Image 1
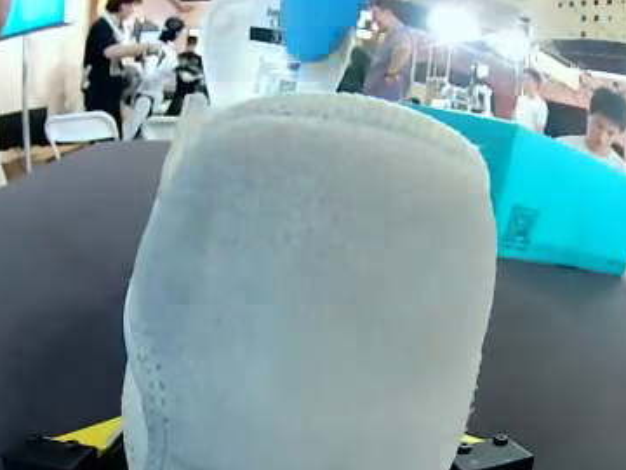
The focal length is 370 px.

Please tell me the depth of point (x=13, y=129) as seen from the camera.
196 centimeters
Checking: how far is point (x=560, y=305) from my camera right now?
28 centimeters
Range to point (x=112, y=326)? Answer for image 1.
18 centimeters
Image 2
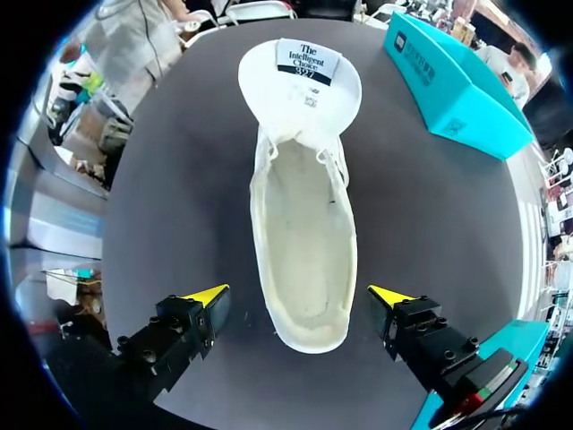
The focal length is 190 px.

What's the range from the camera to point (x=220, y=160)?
25 centimeters
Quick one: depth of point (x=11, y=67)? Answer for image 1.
208 centimeters
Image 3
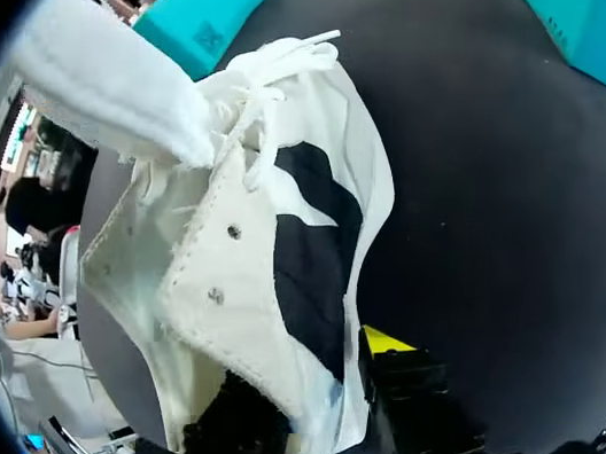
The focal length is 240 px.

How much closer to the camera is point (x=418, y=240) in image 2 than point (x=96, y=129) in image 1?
133 centimeters
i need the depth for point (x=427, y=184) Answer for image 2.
24 centimeters
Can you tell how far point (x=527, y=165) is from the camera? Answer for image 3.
10 centimeters
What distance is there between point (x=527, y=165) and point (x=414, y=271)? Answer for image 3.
10 centimeters
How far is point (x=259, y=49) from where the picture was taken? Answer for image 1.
17 centimeters
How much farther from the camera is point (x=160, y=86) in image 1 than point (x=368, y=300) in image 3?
268 centimeters
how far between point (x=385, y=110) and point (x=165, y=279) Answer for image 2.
45 centimeters
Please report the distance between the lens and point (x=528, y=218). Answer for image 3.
10 centimeters
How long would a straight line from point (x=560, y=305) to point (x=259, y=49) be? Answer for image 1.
32 centimeters
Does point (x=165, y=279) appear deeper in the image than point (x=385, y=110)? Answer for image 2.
nope
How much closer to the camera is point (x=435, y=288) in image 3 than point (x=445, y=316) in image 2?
8 centimeters
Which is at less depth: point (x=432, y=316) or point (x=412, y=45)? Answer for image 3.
point (x=432, y=316)
